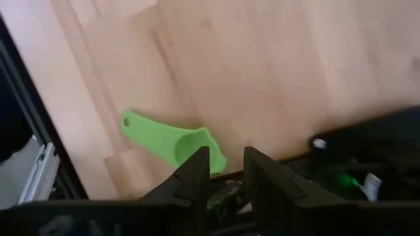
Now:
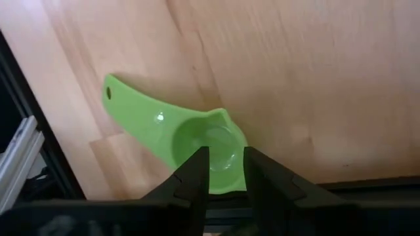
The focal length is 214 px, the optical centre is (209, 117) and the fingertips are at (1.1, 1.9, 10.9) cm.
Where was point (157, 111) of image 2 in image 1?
[164, 131]
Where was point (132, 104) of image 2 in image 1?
[145, 128]
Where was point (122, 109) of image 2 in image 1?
[136, 132]
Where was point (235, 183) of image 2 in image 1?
[213, 168]
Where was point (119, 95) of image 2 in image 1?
[136, 123]
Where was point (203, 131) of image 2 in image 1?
[194, 142]
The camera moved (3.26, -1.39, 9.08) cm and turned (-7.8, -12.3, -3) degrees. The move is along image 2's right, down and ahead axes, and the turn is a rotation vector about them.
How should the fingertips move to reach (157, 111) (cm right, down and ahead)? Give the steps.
In image 1: (164, 131)
Lens distortion: small
Corrected for the turn = (164, 131) rotated by (7.8, 12.3, 3) degrees = (211, 101)
Parallax in x = 211 − 157 = 54 px
Pixels from centre = 211 − 209 = 2 px
Depth = (focal length × move right − pixels from centre × move ahead) ÷ parallax = (214 × 3.26 − 2 × 9.08) ÷ 54 = (697.64 − 18.16) ÷ 54 = 679.48 ÷ 54 = 12.6 cm
Right of the camera = (x − centre x) × depth ÷ focal length = (157 − 209) × 12.6 ÷ 214 = -3.1 cm
Down from the camera = (y − centre y) × depth ÷ focal length = (111 − 117) × 12.6 ÷ 214 = -0.4 cm
Offset = (right, down, depth) − fingertips = (-3.1, -0.4, 12.6) − (1.1, 1.9, 10.9) = (-4.2, -2.3, 1.7) cm
Between the fingers? no
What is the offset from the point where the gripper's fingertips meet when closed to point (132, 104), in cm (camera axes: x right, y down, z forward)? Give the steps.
In image 1: (145, 128)
Lens distortion: small
Corrected for the turn = (145, 128) rotated by (7.8, 12.3, 3) degrees = (193, 97)
Parallax in x = 193 − 132 = 61 px
Pixels from centre = 193 − 209 = -16 px
Depth = (focal length × move right − pixels from centre × move ahead) ÷ parallax = (214 × 3.26 − (-16) × 9.08) ÷ 61 = (697.64 − (-145.28)) ÷ 61 = 842.92 ÷ 61 = 13.8 cm
Right of the camera = (x − centre x) × depth ÷ focal length = (132 − 209) × 13.8 ÷ 214 = -5.0 cm
Down from the camera = (y − centre y) × depth ÷ focal length = (104 − 117) × 13.8 ÷ 214 = -0.8 cm
Offset = (right, down, depth) − fingertips = (-5.0, -0.8, 13.8) − (1.1, 1.9, 10.9) = (-6.1, -2.7, 2.9) cm
Between the fingers? no
